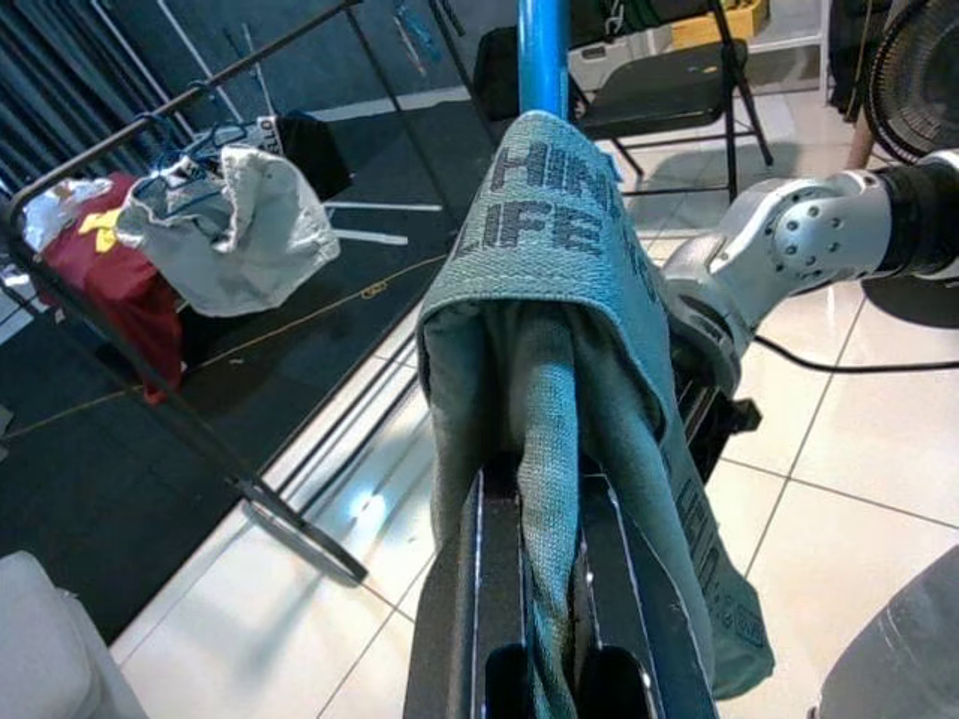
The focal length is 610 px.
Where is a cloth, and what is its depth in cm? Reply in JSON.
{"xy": [237, 238], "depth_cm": 104.8}
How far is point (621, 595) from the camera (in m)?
0.069
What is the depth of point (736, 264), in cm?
34.9
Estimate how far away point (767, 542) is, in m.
1.048
